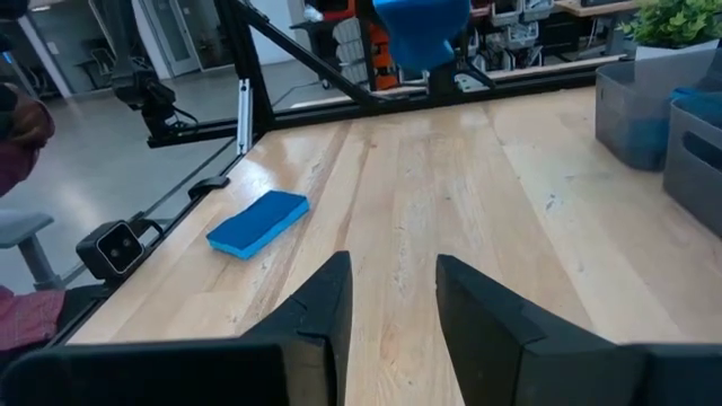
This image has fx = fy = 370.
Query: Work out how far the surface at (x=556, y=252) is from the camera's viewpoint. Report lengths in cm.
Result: That's 30.4 centimeters.
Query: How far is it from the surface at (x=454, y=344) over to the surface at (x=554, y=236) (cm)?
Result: My estimate is 27.6 centimeters.
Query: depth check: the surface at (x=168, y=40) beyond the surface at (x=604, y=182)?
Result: yes
